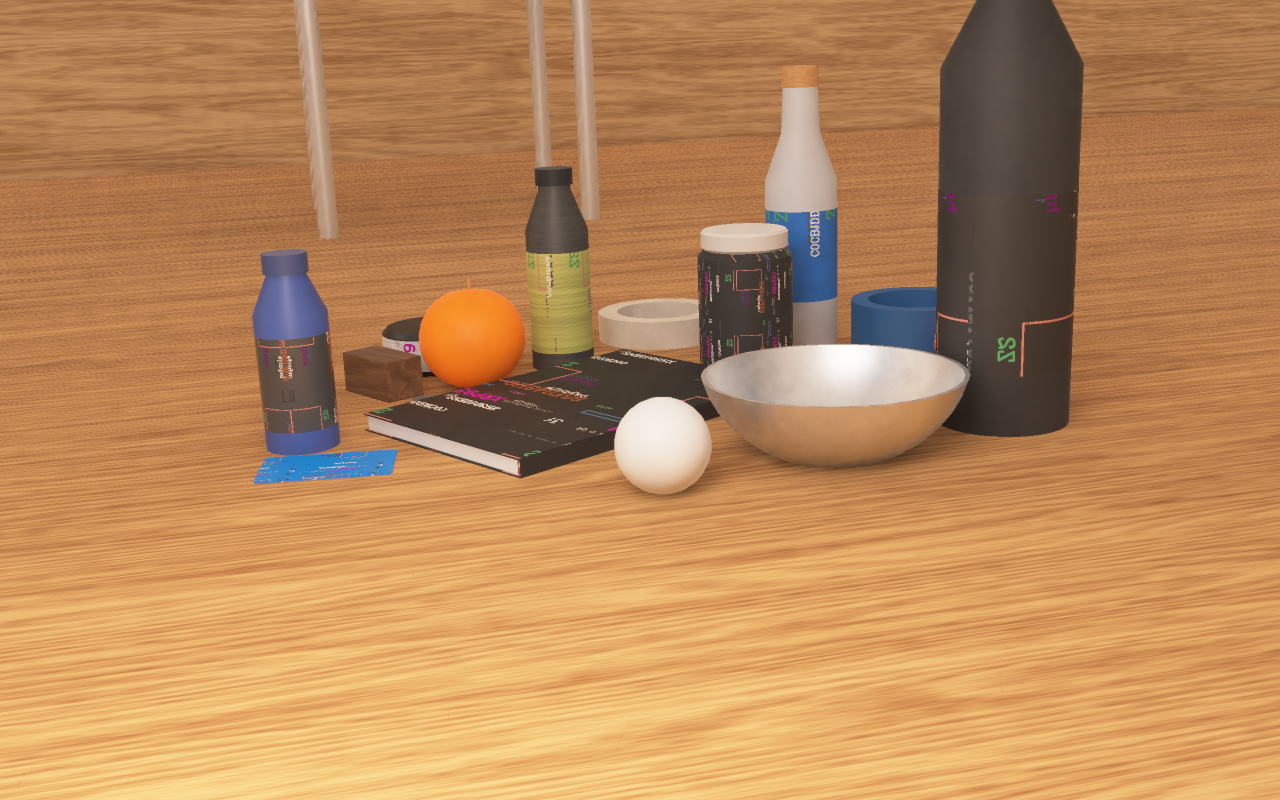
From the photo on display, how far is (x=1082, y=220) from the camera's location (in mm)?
1834

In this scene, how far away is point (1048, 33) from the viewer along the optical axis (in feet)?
2.763

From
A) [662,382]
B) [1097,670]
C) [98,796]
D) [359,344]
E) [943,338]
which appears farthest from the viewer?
[359,344]

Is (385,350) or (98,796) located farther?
(385,350)

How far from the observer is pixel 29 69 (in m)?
3.040

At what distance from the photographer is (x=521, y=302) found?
4.654 ft

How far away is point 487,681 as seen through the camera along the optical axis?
0.582 metres

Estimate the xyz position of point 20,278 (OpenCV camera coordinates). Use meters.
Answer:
(-0.763, -0.150, 1.704)

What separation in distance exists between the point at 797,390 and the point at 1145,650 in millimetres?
383

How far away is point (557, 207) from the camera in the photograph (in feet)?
3.575

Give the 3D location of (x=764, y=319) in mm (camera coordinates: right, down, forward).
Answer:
(95, -62, 1058)

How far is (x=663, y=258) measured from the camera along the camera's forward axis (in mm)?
1661

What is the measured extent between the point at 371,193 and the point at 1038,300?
6.023 ft

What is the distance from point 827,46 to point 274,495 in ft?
9.444

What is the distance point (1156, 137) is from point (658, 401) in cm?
256.2

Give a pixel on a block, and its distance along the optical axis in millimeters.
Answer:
(383, 373), 1036 millimeters

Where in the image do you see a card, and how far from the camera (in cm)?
(326,466), 88.7 cm

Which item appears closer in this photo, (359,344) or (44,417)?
(44,417)

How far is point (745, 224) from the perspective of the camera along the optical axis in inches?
43.25
